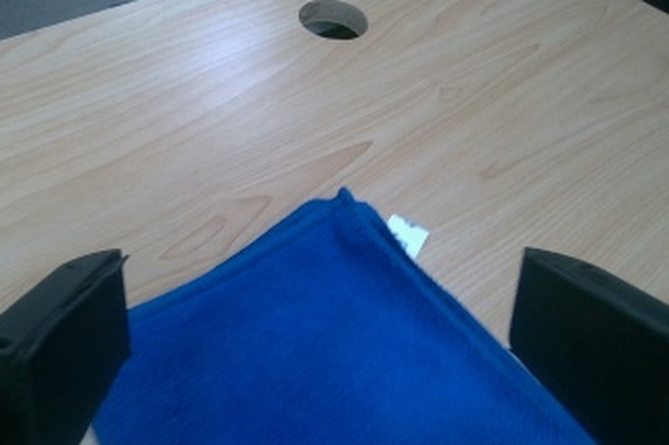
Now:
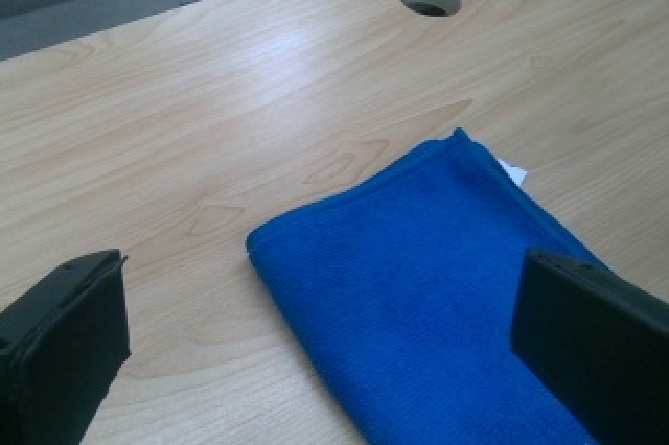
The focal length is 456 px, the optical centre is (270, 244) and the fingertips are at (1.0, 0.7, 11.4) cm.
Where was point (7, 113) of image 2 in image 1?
out of view
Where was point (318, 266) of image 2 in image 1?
[150, 390]
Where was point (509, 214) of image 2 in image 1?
[401, 292]
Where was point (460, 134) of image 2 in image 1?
[345, 196]
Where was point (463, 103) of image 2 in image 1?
[362, 145]
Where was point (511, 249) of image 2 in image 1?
[402, 340]
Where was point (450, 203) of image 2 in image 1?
[334, 281]
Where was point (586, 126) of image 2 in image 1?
[497, 171]
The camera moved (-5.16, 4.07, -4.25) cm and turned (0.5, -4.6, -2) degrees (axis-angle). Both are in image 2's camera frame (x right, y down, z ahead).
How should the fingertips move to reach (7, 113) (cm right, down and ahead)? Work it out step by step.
In image 1: out of view, so can't triangulate
Depth ~ 27.0 cm
Right of the camera ~ -15.8 cm
Down from the camera ~ -7.9 cm
From the fingertips = (right, down, depth) - fingertips = (-15.8, -7.9, 27.0) - (1.0, 0.7, 11.4) = (-16.8, -8.6, 15.6) cm
Between the fingers? no
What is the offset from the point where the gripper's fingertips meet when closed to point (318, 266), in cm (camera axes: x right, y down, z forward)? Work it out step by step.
In image 1: (150, 390)
Lens distortion: small
Without the rotation = (150, 390) rotated by (-0.5, 4.6, 2) degrees = (183, 388)
Shift in x = 183 - 318 = -135 px
Pixels from centre = 183 - 270 = -87 px
Depth = (focal length * move right - pixels from centre * move ahead) / shift = (456 * (-5.16) - (-87) * (-4.25)) / (-135) = (-2352.96 - 369.75) / (-135) = -2722.71 / (-135) = 20.2 cm
Right of the camera = (x - centre x) * depth / focal length = (318 - 270) * 20.2 / 456 = 2.1 cm
Down from the camera = (y - centre y) * depth / focal length = (266 - 244) * 20.2 / 456 = 1.0 cm
From the fingertips = (right, down, depth) - fingertips = (2.1, 1.0, 20.2) - (1.0, 0.7, 11.4) = (1.1, 0.3, 8.8) cm
Between the fingers? no
